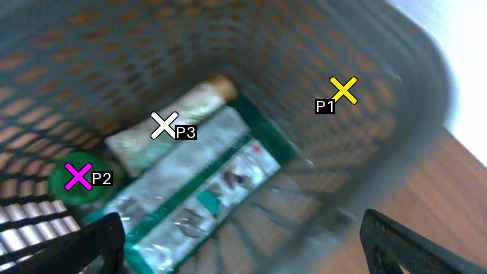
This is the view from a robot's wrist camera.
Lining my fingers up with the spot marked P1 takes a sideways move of 11.5cm to the right.
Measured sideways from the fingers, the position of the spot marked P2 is 21.0cm to the left.
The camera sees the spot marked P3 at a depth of 38.6cm.
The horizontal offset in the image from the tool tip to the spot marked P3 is 12.4cm to the left.
